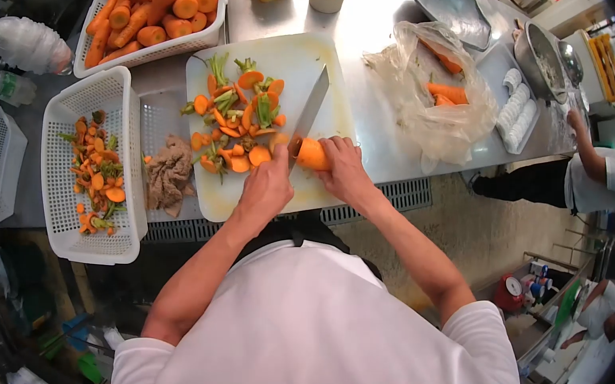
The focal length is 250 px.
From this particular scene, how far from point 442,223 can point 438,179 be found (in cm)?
32.2

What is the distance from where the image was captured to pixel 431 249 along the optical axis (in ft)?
1.179

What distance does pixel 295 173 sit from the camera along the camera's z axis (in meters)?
0.489

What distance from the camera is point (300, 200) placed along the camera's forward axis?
1.599 ft

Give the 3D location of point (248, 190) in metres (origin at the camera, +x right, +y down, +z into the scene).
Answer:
(-0.089, -0.002, 0.366)

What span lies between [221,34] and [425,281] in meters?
0.697

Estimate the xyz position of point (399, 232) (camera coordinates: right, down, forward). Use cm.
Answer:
(15.1, 6.6, 37.5)

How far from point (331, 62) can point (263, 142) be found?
0.766 ft

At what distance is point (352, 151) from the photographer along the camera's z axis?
1.419ft

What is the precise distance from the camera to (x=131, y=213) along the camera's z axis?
38.4 centimetres

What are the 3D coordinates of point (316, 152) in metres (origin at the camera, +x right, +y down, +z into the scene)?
(0.017, -0.072, 0.442)

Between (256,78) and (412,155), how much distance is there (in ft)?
1.288

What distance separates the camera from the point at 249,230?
13.63 inches

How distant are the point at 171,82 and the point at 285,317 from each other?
0.551 meters

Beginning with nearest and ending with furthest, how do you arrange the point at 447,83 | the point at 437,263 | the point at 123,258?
the point at 437,263 < the point at 123,258 < the point at 447,83

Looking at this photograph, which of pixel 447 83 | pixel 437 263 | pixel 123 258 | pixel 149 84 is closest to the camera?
pixel 437 263

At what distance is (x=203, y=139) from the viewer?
459 mm

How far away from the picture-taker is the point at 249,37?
0.490 m

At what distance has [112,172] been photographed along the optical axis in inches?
17.25

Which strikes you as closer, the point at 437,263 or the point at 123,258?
the point at 437,263

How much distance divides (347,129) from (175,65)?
1.415 ft

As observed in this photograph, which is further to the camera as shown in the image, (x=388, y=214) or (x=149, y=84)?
(x=149, y=84)

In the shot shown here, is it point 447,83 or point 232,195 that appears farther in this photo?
point 447,83
